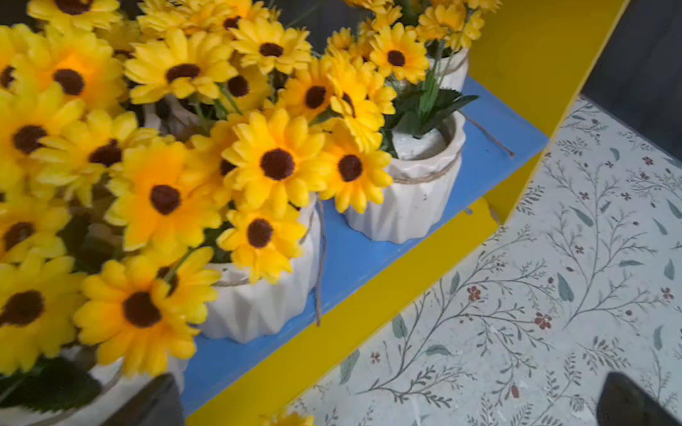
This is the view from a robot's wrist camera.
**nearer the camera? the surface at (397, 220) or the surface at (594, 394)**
The surface at (397, 220)

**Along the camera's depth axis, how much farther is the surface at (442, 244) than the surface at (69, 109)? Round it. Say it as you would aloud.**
Thirty-one centimetres

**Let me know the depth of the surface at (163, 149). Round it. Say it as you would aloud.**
Fifteen centimetres

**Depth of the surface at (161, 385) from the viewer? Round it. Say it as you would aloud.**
Ten centimetres

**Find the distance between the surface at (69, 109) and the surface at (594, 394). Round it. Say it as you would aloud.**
Forty-six centimetres

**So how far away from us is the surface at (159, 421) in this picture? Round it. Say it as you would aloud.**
Ten centimetres

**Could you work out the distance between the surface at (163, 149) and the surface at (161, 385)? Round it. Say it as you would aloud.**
Eight centimetres

